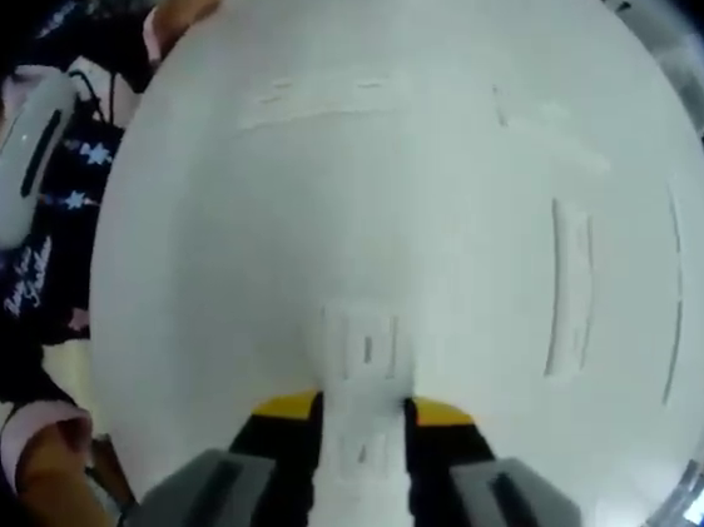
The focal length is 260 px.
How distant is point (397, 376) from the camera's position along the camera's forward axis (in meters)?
0.114

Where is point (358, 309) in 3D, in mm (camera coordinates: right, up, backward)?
(3, -21, -118)

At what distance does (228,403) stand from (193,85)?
0.215m

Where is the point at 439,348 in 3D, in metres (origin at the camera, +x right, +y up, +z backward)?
(0.041, -0.040, -0.114)

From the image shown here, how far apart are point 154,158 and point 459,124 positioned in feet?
0.637

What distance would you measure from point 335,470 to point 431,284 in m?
0.108

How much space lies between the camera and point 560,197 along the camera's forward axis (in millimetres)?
119

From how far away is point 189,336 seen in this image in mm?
120

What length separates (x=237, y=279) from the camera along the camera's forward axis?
0.121 metres

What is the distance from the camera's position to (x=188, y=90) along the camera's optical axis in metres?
0.136

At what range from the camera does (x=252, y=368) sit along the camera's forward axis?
0.383 ft

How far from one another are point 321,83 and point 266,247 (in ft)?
0.337

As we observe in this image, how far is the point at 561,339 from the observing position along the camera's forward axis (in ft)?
0.365

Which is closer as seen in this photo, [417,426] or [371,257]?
[417,426]

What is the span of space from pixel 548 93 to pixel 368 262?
0.192 m

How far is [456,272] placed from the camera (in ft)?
0.385

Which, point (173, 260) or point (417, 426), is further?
point (173, 260)

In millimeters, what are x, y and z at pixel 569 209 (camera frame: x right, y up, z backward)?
(132, 34, -118)

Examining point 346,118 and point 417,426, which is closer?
point 417,426

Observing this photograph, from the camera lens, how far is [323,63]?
0.434 ft

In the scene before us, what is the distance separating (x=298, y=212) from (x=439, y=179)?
0.071 metres
